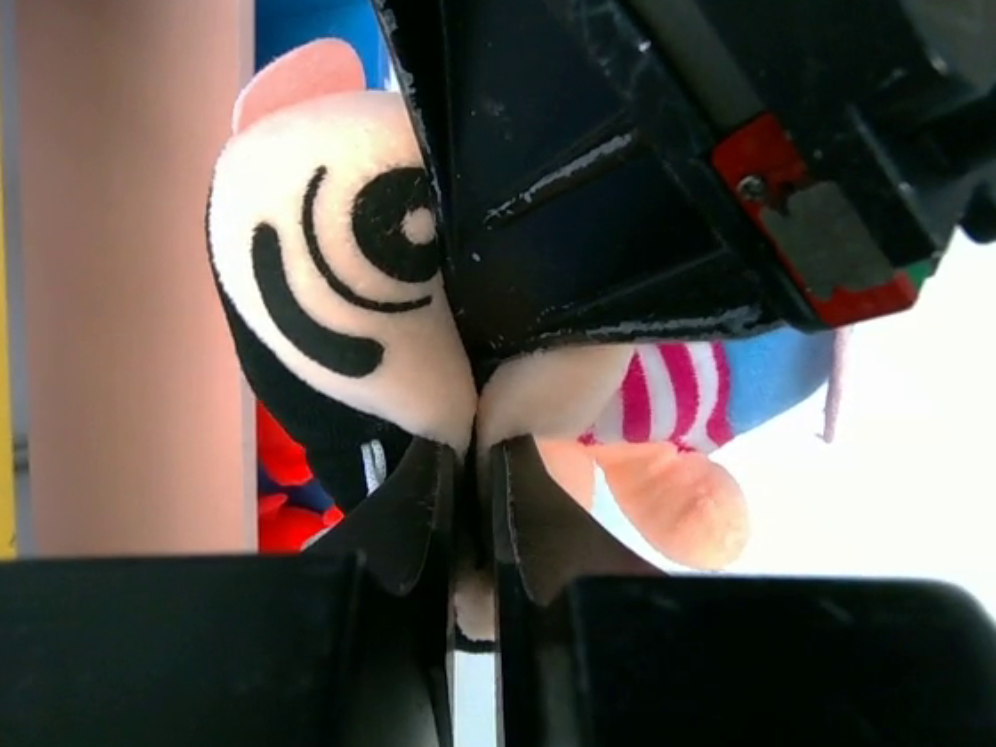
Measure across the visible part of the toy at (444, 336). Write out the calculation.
Physical size ~ 12.5 cm
Endpoints: (210, 196), (746, 517)
Size in pixels = sqrt((746 - 210)**2 + (517 - 196)**2) = 625 px
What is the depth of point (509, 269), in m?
0.108
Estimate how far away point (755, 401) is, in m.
0.153
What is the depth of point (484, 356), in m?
0.127
